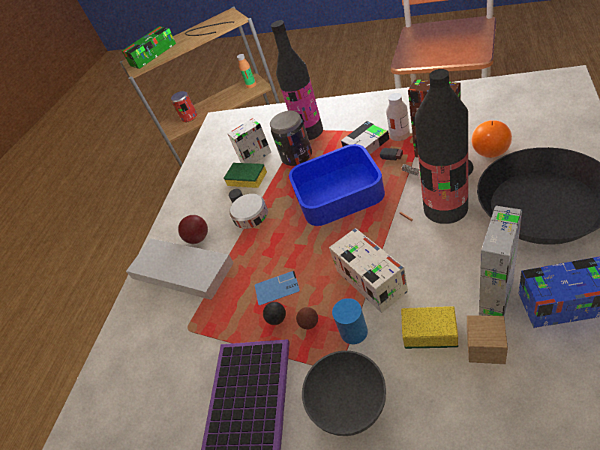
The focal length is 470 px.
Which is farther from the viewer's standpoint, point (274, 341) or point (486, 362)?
point (274, 341)

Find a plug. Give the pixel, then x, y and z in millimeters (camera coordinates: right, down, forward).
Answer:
(391, 154), at (212, -165, 1088)

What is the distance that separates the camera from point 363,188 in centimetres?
97.9

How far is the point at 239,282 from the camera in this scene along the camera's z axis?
3.184 feet

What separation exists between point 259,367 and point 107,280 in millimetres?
1804

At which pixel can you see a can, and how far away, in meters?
[248,211], 1.056 meters

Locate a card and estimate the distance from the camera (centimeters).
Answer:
(277,288), 93.4 centimeters

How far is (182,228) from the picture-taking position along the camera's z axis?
104.1 centimetres

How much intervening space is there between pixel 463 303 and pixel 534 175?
33.7 cm

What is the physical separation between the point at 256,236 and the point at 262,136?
0.296 meters

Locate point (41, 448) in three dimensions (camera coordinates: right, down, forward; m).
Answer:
(-1.013, 0.875, 1.837)

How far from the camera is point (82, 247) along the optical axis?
260.0 cm

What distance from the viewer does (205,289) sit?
0.943 meters

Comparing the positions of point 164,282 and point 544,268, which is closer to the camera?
point 544,268

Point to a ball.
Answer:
(193, 229)

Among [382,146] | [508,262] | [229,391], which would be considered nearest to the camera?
[508,262]

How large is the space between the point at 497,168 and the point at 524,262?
0.218m

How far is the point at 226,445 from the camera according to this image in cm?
73.7

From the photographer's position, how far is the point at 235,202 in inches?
42.87

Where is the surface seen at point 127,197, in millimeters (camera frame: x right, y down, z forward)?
(-1029, -164, 2802)

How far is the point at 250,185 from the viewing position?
1.160 m
